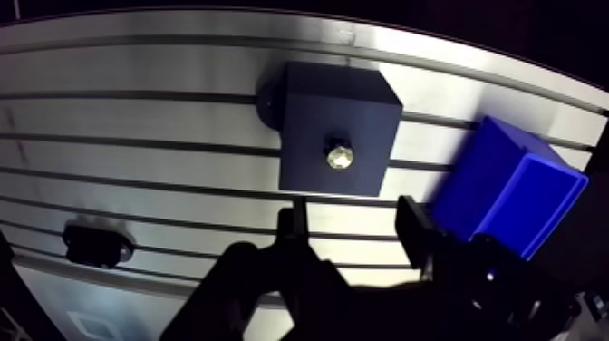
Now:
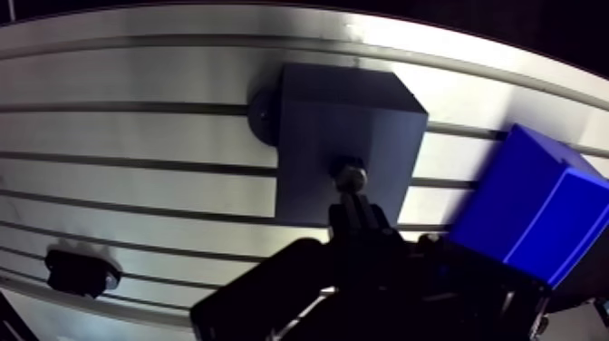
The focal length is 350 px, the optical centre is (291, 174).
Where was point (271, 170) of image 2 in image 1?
[275, 151]
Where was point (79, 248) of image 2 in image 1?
[96, 222]
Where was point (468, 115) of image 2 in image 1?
[443, 107]
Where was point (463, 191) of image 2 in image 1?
[440, 173]
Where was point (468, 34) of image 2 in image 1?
[444, 39]
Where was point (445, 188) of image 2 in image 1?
[423, 169]
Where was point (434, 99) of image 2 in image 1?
[414, 93]
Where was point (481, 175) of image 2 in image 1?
[456, 159]
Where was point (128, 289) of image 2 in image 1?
[141, 262]
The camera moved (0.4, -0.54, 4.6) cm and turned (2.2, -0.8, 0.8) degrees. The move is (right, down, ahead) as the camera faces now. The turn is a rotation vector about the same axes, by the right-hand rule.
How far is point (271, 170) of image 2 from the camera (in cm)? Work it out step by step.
Same point in image 1: (275, 151)
Lens distortion: small
With the camera's turn undone = (275, 151) rotated by (-2.2, 0.8, -0.8) degrees = (280, 165)
Disparity in x = 280 − 271 = 9 px, too small to triangulate
Depth ≈ 27.1 cm
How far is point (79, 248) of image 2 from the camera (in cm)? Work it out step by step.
Same point in image 1: (96, 222)
Lens distortion: too large to triangulate
Depth ≈ 32.5 cm
